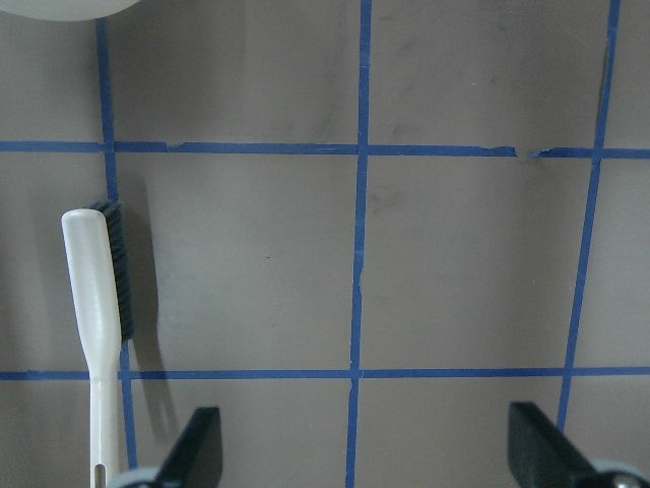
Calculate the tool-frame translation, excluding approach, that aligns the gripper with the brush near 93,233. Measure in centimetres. 21.8 cm left, then 4.4 cm up
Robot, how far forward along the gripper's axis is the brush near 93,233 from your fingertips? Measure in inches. 10.1 in
